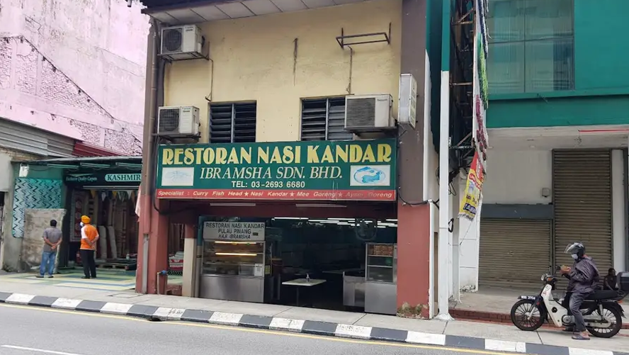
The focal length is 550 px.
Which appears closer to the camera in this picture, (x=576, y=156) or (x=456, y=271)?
(x=456, y=271)

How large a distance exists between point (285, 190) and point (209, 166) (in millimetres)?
2041

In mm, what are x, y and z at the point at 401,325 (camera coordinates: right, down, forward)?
(1612, 2754, 10230)

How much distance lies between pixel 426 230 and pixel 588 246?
319 inches

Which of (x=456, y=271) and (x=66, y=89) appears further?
(x=66, y=89)

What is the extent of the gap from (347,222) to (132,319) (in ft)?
23.5

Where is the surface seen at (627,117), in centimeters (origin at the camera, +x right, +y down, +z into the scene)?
(796, -151, 1417)

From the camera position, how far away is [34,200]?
58.5 feet

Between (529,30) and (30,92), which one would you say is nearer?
(529,30)

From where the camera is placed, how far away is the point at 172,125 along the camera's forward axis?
12.9m

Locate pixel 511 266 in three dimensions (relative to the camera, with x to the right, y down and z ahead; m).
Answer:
(6.15, 2.77, 17.26)

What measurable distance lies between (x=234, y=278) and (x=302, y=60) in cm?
565

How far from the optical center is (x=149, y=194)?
13.4 m

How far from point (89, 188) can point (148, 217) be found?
7.02 meters

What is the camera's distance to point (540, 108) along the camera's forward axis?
14.9 metres

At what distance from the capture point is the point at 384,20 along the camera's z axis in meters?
11.8

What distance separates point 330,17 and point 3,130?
11262 millimetres

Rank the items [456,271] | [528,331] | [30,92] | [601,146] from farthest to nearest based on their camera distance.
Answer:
[30,92]
[601,146]
[456,271]
[528,331]

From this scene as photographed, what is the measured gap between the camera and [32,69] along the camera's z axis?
20271 mm

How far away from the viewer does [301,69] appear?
12.5 m

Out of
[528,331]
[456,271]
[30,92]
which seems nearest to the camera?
[528,331]

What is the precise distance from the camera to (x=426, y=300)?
1092 cm

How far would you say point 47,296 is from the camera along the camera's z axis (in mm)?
12342
